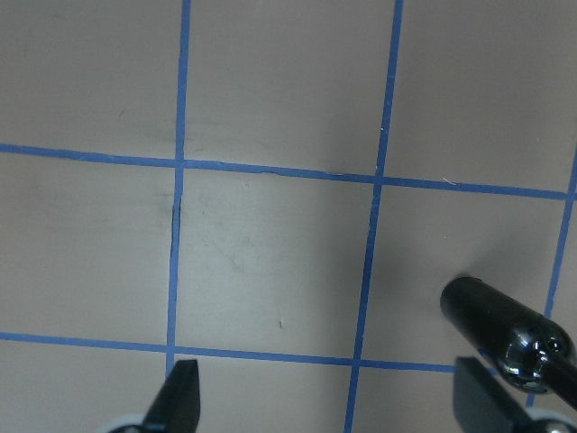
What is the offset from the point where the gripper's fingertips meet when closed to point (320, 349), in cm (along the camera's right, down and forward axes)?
(2.4, 11.5, 38.0)

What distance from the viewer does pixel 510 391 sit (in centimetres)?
55.8

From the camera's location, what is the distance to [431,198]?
1.683ft

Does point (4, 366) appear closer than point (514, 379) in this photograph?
No

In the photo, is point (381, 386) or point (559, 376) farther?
point (381, 386)

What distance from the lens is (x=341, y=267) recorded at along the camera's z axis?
524 millimetres

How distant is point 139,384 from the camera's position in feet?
1.780

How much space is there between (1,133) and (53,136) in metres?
0.062

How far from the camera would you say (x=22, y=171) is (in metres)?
0.497

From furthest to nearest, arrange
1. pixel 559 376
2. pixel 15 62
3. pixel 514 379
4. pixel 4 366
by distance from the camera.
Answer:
pixel 4 366, pixel 15 62, pixel 514 379, pixel 559 376

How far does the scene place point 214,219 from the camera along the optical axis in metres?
0.511

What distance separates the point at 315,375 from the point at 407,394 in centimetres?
12.5

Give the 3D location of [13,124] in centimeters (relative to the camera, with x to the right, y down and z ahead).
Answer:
(-32.9, -10.8, 48.8)

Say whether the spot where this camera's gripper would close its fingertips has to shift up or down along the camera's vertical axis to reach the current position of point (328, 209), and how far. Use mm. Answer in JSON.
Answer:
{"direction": "up", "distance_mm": 66}

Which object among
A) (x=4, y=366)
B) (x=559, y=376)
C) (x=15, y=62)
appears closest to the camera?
(x=559, y=376)

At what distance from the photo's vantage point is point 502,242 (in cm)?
52.4

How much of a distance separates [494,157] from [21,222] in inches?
22.89

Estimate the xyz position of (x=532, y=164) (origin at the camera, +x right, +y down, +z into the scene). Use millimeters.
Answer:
(293, -63, 509)

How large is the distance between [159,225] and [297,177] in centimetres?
17.9

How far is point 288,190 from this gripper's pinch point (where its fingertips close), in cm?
35.9

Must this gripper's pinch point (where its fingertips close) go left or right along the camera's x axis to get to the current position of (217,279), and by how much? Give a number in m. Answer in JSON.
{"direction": "left", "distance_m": 0.106}

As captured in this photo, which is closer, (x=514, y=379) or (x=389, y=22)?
(x=514, y=379)

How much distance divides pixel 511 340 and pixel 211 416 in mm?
384

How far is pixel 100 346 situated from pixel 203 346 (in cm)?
13.2

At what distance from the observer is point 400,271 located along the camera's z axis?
0.527m

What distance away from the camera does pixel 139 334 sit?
0.532 meters

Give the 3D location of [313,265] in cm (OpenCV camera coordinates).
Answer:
(2.6, 6.3, 52.3)
